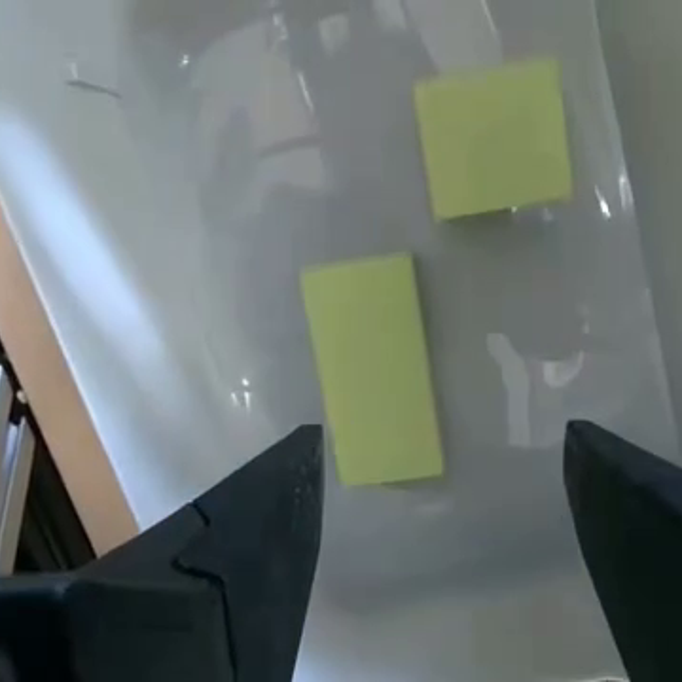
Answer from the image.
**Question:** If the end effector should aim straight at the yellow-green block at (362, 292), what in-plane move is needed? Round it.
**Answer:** Left: 2 centimetres / up: 1 centimetre

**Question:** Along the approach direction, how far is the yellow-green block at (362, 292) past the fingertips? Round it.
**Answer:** 6 centimetres

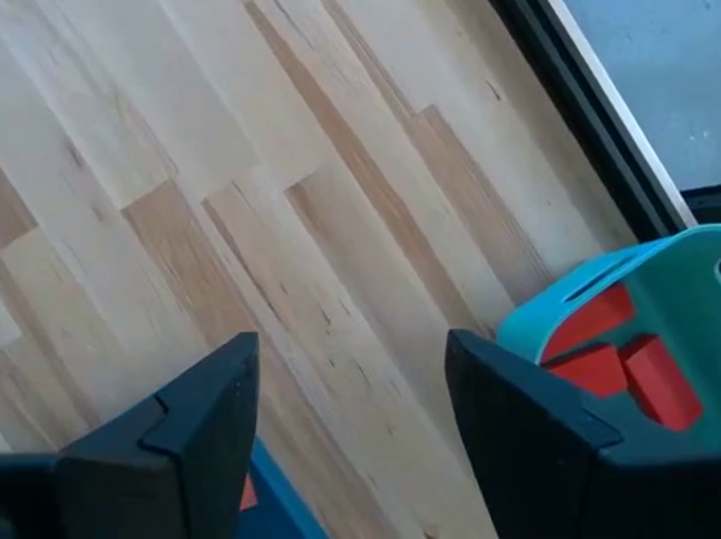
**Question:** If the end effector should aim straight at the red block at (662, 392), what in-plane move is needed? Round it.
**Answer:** Right: 22 centimetres / down: 13 centimetres

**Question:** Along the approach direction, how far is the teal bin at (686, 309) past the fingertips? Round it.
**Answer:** 19 centimetres

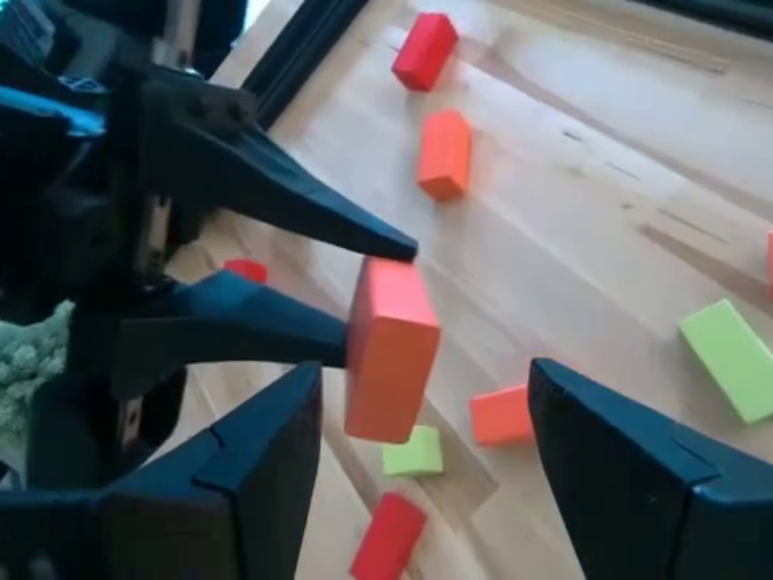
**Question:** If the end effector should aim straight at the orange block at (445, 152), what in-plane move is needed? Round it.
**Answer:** Right: 4 centimetres / up: 1 centimetre

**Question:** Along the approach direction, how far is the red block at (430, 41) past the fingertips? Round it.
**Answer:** 41 centimetres

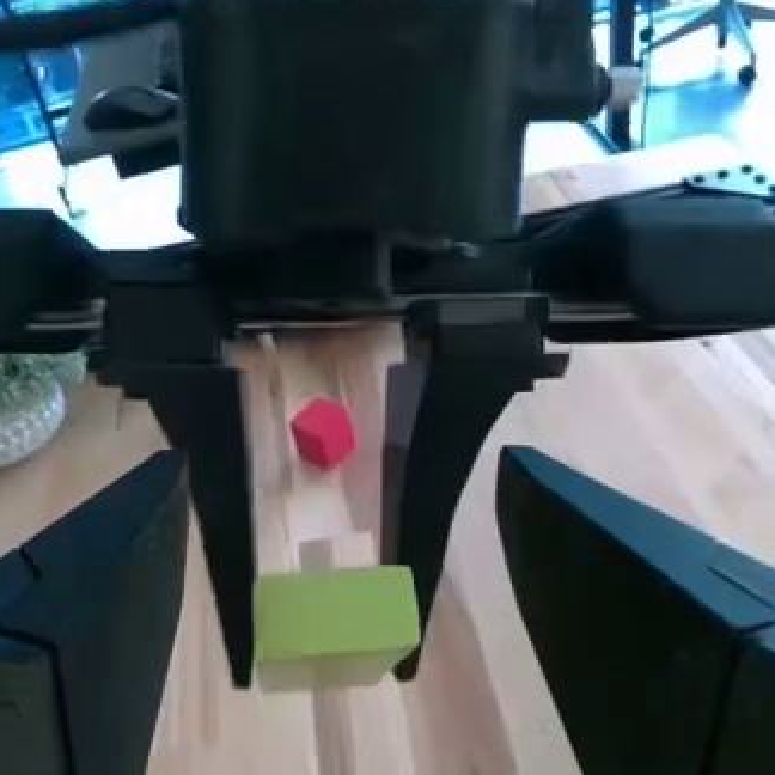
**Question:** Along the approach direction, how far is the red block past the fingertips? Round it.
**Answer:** 37 centimetres

